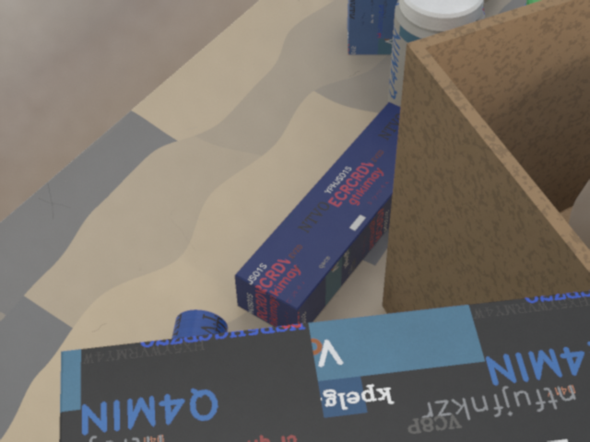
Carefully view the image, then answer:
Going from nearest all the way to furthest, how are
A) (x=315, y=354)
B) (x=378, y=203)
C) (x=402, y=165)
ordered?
(x=315, y=354)
(x=402, y=165)
(x=378, y=203)

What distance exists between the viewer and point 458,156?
1.561 feet

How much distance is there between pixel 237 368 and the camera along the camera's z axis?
280 millimetres

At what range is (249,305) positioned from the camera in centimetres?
64.8

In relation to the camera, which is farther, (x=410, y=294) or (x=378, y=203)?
(x=378, y=203)

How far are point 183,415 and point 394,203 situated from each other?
322mm

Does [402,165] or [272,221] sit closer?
[402,165]

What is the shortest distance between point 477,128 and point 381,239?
0.248 m

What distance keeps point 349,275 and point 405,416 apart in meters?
0.402

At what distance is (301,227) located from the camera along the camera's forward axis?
0.655 metres

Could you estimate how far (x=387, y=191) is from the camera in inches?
26.51

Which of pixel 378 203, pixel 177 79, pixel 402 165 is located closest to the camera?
pixel 402 165

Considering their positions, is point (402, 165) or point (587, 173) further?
point (587, 173)

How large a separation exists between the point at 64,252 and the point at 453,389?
18.07 inches

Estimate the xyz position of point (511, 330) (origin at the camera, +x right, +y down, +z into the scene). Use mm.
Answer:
(61, 31, 287)

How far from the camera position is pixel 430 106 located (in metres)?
0.487

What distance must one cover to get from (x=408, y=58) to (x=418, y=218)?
0.097 m

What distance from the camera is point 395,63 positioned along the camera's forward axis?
724 millimetres

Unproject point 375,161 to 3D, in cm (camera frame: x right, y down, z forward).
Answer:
(5.5, -4.0, 69.1)

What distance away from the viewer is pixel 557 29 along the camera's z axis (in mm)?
518

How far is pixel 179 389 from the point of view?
276 mm

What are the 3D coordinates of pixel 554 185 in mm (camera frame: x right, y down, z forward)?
(160, -22, 628)

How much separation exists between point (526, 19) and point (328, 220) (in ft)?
0.677
